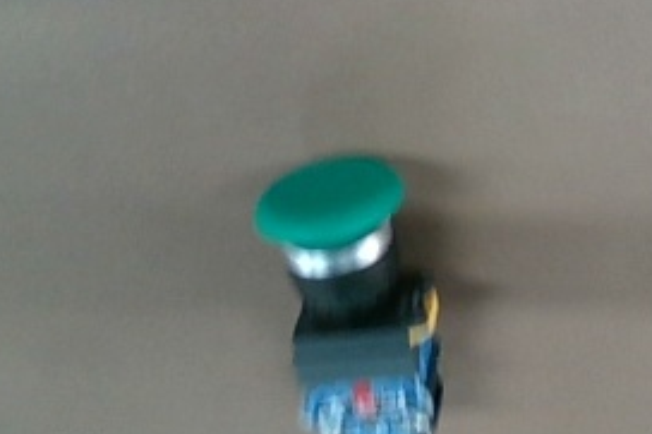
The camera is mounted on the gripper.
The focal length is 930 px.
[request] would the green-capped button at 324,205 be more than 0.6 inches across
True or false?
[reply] true
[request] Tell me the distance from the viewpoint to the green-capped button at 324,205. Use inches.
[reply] 9.2
